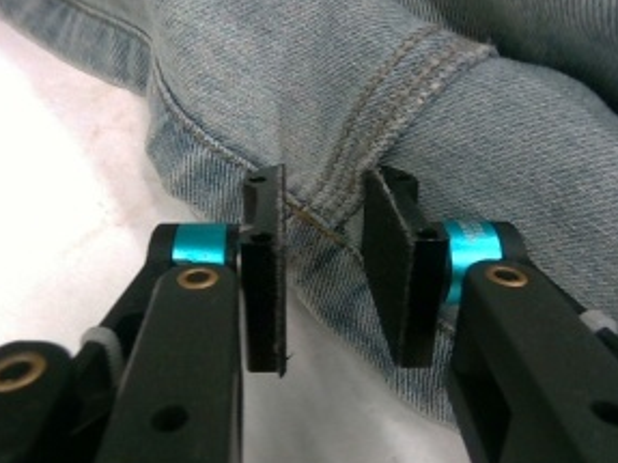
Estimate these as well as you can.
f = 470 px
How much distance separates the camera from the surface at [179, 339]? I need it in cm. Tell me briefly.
Estimated at 6.0 centimeters.
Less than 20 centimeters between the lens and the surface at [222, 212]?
Yes
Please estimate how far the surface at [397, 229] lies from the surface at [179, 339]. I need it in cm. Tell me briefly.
Roughly 4.6 centimeters in a straight line.
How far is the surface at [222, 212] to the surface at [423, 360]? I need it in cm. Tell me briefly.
approx 6.8 centimeters
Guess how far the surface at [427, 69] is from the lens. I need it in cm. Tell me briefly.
I'd estimate 13.9 centimeters.
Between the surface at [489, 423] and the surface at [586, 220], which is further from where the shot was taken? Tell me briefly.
Looks like the surface at [586, 220].
